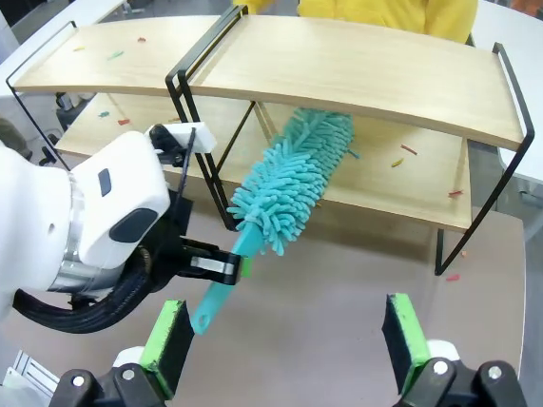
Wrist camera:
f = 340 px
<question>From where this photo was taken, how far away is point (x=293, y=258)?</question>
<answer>about 62.1 centimeters</answer>
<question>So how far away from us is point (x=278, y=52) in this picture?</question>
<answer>about 40.5 centimeters</answer>
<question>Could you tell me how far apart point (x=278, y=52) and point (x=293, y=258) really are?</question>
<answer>about 36.2 centimeters</answer>
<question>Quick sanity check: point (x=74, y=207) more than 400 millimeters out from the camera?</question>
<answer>no</answer>
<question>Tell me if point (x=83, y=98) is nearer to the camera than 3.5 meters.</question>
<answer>yes</answer>
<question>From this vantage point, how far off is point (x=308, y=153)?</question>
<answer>about 45.5 centimeters</answer>
